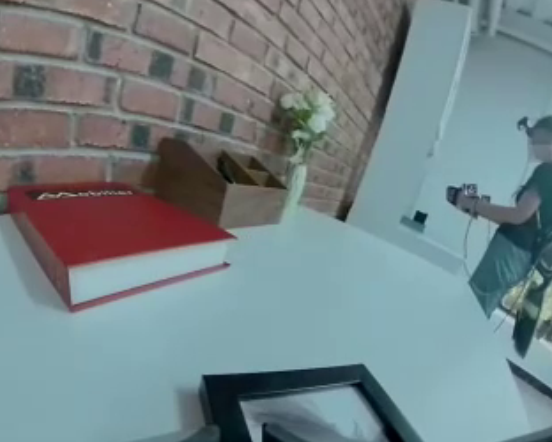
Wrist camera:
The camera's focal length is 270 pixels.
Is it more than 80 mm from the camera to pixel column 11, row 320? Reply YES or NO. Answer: YES.
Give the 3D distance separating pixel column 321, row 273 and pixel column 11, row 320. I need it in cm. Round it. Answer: Roughly 33 cm.
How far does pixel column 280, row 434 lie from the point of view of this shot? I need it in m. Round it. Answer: Roughly 0.08 m.
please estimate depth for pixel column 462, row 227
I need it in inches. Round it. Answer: Roughly 83 in.
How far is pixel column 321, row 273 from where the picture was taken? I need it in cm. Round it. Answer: Roughly 35 cm.
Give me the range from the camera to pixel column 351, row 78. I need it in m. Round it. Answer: Roughly 1.00 m.
